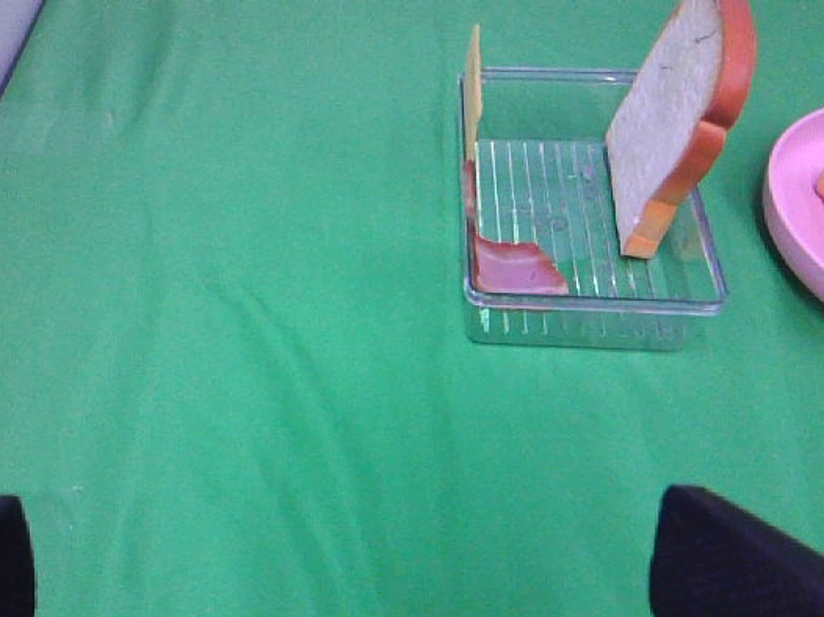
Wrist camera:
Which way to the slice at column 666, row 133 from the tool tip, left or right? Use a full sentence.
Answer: The lateral correction needed for the slice at column 666, row 133 is to the right.
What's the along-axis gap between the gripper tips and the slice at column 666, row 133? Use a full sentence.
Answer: Along where the gripper points, the separation between its tips and the slice at column 666, row 133 is 34.3 centimeters.
